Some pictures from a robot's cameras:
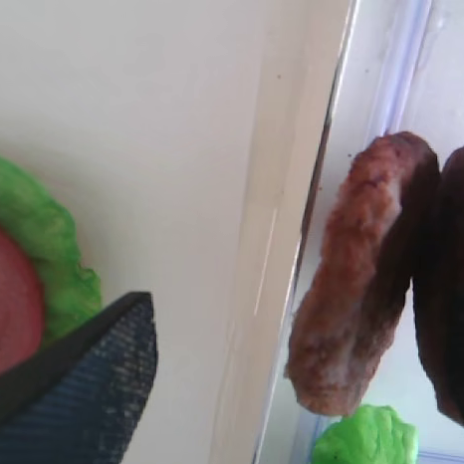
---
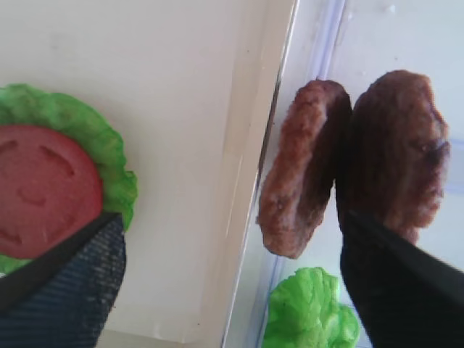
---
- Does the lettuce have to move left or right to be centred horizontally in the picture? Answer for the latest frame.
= right
